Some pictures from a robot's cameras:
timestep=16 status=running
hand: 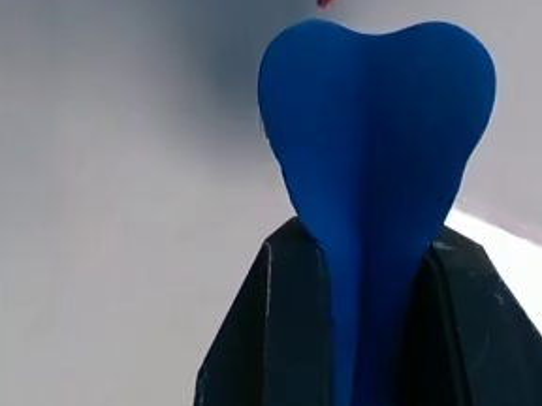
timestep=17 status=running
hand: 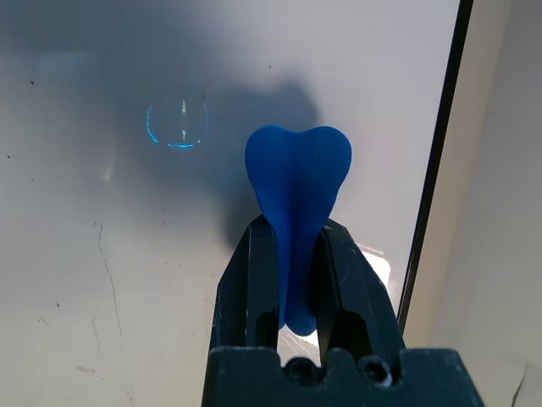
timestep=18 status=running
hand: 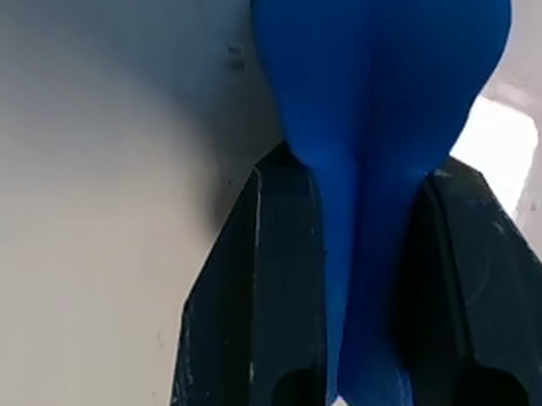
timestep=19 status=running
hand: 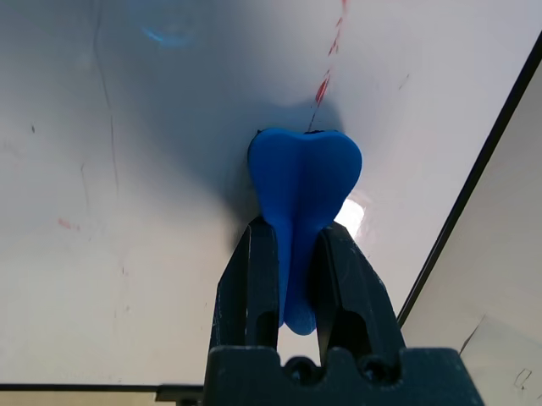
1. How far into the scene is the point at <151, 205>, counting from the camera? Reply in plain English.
From the lens, the point at <151, 205> is about 11.8 centimeters away.
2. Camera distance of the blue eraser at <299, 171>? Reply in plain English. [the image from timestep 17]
Along the camera's viewing axis, the blue eraser at <299, 171> is 10.6 centimeters out.
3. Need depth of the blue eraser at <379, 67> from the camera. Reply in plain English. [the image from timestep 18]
The blue eraser at <379, 67> appears at a camera distance of 10.4 centimeters.
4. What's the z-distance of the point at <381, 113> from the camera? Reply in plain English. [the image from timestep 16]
The point at <381, 113> has a depth from the camera of 10.7 centimeters.
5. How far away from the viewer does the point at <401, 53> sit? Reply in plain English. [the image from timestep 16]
The distance between the lens and the point at <401, 53> is 10.7 centimeters.
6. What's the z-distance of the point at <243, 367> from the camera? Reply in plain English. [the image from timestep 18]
In camera coordinates, the point at <243, 367> has a depth of 7.9 centimeters.
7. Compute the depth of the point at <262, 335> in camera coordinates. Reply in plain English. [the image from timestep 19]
The photo places the point at <262, 335> at a depth of 7.5 centimeters.
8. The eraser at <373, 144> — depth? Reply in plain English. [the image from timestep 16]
From where the picture was taken, the eraser at <373, 144> is about 10.8 centimeters away.
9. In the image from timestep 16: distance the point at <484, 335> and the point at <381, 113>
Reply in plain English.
The point at <484, 335> and the point at <381, 113> are 3.6 centimeters apart.
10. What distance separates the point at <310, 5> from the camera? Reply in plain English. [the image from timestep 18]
Measured from the camera, the point at <310, 5> is 10.1 centimeters away.
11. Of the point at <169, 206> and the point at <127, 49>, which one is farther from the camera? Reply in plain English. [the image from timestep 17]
Out of the point at <127, 49> and the point at <169, 206>, the one further from the camera is the point at <169, 206>.
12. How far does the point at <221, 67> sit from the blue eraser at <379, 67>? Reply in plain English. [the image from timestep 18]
The 3D distance between the blue eraser at <379, 67> and the point at <221, 67> comes to 2.9 centimeters.
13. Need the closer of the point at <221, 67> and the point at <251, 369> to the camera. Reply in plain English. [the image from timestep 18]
Between the point at <221, 67> and the point at <251, 369>, the lens is nearest to the point at <251, 369>.
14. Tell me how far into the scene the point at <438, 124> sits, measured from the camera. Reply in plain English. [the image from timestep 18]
Looking through the camera, the point at <438, 124> is about 10.4 centimeters away.
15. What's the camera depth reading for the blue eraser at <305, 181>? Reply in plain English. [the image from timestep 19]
Measured from the camera, the blue eraser at <305, 181> is 10.3 centimeters away.
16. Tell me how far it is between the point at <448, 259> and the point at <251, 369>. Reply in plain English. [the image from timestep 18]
The point at <448, 259> and the point at <251, 369> sit about 2.9 centimeters from each other.
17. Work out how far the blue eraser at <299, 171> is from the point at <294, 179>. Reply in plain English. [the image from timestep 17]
distance from the blue eraser at <299, 171> to the point at <294, 179> is roughly 0.3 centimeters
